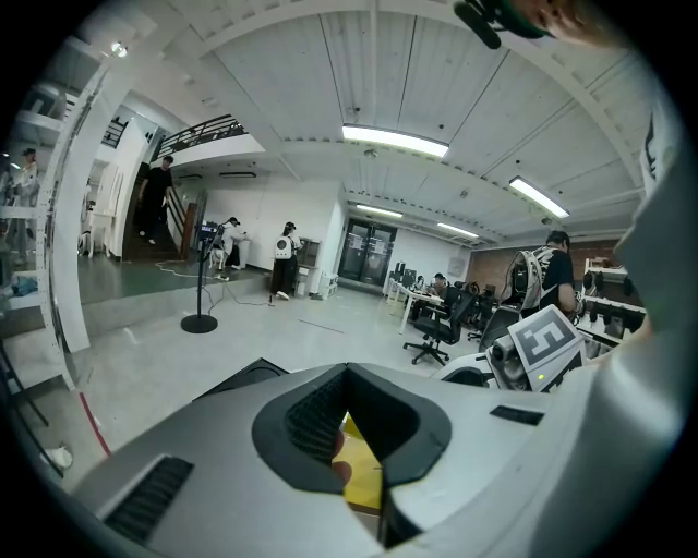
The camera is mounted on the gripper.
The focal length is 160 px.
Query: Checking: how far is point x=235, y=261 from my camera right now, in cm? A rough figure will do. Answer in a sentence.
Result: The range from the camera to point x=235, y=261 is 345 cm.
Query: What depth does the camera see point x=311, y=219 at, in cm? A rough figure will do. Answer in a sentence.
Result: Looking through the camera, point x=311, y=219 is about 369 cm away.
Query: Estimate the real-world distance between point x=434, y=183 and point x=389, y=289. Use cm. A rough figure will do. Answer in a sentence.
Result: The distance from point x=434, y=183 to point x=389, y=289 is 304 cm.
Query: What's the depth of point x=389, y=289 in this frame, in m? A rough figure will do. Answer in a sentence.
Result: The range from the camera to point x=389, y=289 is 4.81 m.
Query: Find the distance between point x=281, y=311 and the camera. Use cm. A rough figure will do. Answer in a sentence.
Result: Seen from the camera, point x=281, y=311 lies at a depth of 261 cm.
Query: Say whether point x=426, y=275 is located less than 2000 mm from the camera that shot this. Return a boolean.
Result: false
